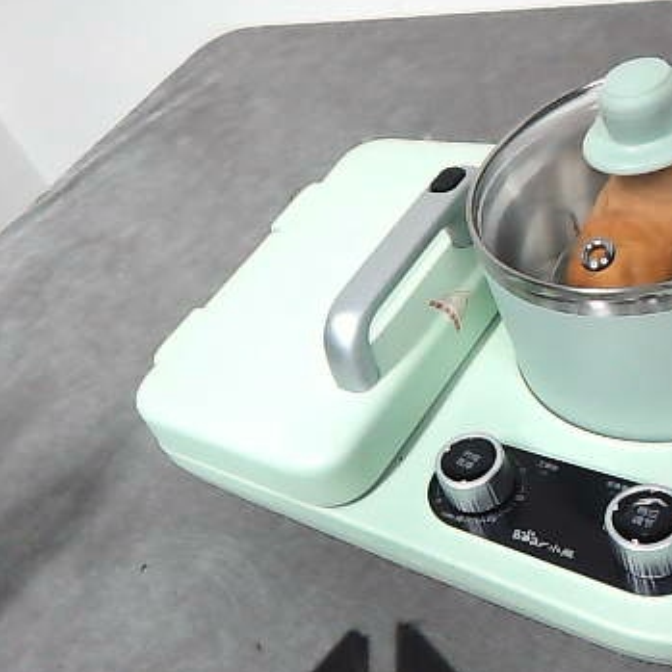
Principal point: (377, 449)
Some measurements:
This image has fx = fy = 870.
Find the orange-brown potato in the camera frame (x right, y forward, z up) and report its coordinates in centimeters.
(11.7, 36.1, 9.5)
With the camera at the origin and axes x right, y forward, z up, what are the coordinates of the knob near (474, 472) in centimeters?
(4.4, 39.2, -1.1)
